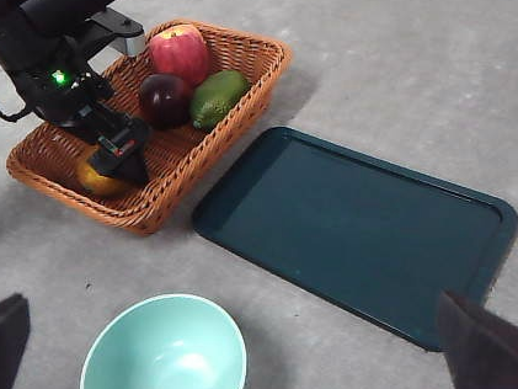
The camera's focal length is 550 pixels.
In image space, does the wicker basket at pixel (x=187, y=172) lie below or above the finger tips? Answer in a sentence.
In the 2D image, the wicker basket at pixel (x=187, y=172) is above the finger tips.
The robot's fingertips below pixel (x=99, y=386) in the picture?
No.
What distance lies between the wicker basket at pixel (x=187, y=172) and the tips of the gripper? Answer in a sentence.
The wicker basket at pixel (x=187, y=172) sits 40 centimetres from the gripper's fingertips.
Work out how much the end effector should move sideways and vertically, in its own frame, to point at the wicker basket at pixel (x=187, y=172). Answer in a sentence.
The in-plane displacement from the gripper axis to the wicker basket at pixel (x=187, y=172) amounts to 4 centimetres to the left and 11 centimetres down.
